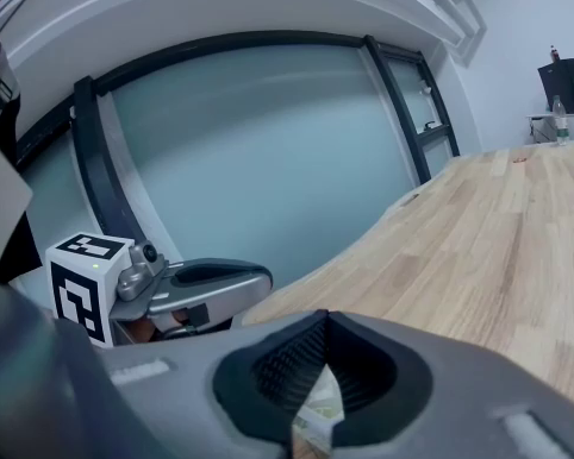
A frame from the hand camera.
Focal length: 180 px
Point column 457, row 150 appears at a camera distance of 130.9 cm.
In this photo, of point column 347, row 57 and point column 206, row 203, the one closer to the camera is point column 206, row 203.
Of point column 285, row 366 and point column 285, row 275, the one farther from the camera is point column 285, row 275.
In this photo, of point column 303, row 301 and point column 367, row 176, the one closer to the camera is point column 303, row 301.
